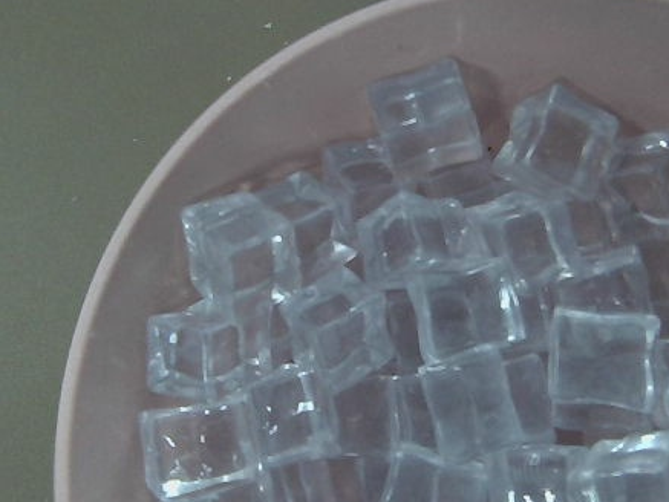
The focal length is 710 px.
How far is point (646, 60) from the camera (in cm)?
15.9
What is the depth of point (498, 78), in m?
0.17
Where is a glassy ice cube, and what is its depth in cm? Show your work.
Position in the image: (198, 447)
Edges: (144, 455), (251, 441)
Apparent span = √((251 - 144)² + (455 - 441)²) = 108 px
Actual span ≈ 2.6 cm
Depth = focal length · actual span / apparent span = 710 · 2.6 / 108 = 17.1 cm
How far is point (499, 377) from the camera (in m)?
0.17
